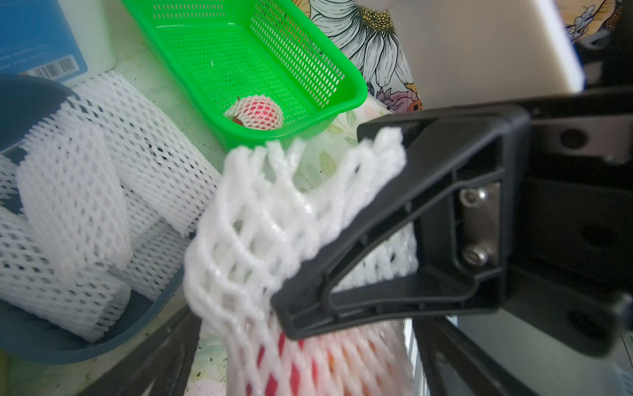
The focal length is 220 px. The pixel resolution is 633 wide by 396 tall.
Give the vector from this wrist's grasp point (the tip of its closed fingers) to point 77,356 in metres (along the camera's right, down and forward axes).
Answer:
(-0.144, 0.045, 0.042)

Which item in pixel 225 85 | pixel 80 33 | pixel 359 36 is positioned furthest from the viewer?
pixel 359 36

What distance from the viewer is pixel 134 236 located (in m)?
0.184

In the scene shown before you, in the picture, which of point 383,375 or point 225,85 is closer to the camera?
point 383,375

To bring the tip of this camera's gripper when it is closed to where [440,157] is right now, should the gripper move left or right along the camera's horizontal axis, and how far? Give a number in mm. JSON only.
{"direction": "right", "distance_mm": 40}

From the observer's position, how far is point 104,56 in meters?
0.296

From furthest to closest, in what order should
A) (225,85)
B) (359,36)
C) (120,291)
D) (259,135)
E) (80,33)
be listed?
1. (359,36)
2. (225,85)
3. (80,33)
4. (259,135)
5. (120,291)

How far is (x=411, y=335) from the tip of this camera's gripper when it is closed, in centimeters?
25.0

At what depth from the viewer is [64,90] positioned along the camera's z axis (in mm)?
220

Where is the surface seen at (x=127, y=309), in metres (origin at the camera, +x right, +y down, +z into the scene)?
(-0.162, 0.098, 0.197)

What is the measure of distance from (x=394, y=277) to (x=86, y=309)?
0.218 meters

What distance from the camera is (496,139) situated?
0.224ft

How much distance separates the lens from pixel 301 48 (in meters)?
0.411

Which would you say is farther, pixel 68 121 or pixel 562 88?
pixel 68 121

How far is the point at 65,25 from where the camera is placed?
242 mm

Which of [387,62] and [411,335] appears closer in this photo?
[411,335]

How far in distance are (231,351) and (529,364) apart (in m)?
0.476

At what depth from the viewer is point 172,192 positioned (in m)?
0.190

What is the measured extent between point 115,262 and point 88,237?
0.029 meters

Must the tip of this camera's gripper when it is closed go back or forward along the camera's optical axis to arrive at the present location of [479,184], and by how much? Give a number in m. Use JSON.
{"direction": "back", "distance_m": 0.024}

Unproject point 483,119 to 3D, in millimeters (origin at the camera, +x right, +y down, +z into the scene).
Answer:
(54, -21, 69)

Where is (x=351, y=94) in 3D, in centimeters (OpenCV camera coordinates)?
(6.8, -14.9, 36.4)

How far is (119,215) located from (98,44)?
26.2 cm

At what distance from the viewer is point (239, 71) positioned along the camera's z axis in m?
0.407

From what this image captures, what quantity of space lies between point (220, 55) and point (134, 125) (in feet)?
0.946

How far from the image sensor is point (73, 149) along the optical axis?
159 millimetres

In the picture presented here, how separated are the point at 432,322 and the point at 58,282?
24.1cm
